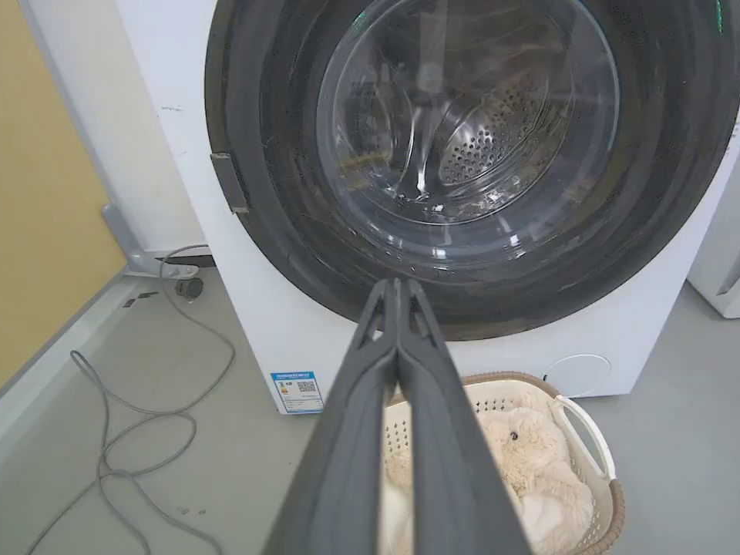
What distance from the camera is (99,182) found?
974mm

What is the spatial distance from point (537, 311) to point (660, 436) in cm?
36.4

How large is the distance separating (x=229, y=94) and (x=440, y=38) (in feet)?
0.672

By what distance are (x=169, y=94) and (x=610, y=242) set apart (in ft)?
1.580

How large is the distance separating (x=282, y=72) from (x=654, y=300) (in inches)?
21.11

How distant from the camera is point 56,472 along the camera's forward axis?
2.276 feet

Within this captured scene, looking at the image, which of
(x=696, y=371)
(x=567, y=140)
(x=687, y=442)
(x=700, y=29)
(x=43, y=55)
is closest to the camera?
(x=700, y=29)

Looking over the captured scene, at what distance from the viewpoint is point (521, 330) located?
18.46 inches

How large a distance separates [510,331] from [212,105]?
1.354 feet

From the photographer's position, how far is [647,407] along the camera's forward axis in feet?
2.012

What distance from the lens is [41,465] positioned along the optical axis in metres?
0.709

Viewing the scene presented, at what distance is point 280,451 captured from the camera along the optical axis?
0.662m

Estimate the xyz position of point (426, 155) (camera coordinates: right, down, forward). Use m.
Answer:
(0.065, -0.144, 0.434)

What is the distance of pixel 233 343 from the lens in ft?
2.938

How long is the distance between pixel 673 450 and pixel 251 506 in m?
0.669

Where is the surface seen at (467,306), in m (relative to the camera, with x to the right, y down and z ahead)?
(0.120, 0.036, 0.462)

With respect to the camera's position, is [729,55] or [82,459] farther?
[82,459]

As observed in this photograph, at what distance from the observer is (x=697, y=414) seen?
1.923ft

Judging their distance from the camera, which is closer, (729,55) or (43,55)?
(729,55)

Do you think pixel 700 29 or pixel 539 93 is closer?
pixel 700 29

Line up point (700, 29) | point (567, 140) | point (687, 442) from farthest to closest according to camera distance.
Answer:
1. point (687, 442)
2. point (567, 140)
3. point (700, 29)

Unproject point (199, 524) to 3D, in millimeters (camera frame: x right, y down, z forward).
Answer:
(-258, 373, 588)

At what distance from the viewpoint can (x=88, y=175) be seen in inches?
37.13
